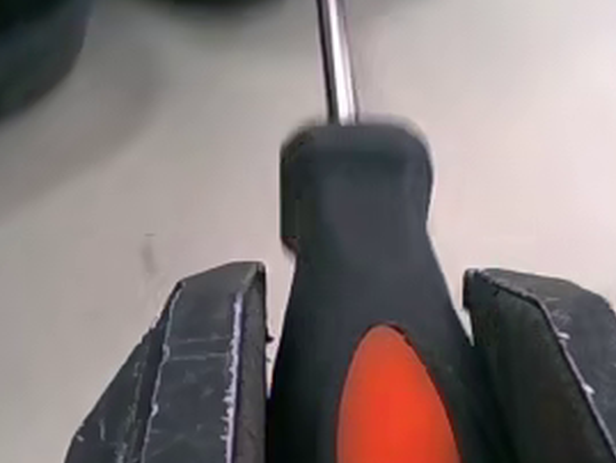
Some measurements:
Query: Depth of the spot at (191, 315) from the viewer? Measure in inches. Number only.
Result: 3.2
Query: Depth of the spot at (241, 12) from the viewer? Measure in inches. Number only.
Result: 9.1
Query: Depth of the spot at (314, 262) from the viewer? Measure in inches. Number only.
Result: 4.0
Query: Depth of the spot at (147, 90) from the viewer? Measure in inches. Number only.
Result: 8.3
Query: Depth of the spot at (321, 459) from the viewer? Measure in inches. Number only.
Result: 3.1
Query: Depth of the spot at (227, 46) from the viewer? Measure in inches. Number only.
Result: 8.8
